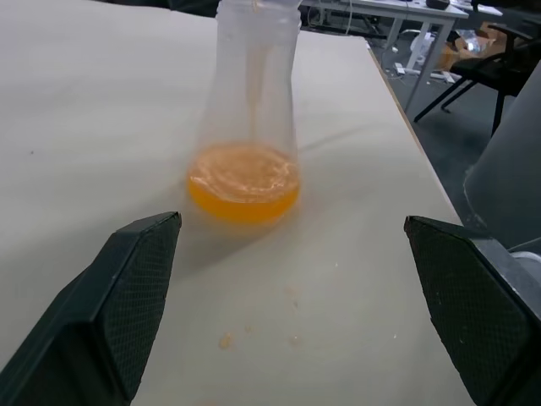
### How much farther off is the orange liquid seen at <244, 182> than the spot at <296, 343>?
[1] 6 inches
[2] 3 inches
[2]

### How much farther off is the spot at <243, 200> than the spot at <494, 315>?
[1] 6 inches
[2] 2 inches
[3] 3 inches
[1]

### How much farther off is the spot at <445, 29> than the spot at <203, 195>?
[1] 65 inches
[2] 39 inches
[2]

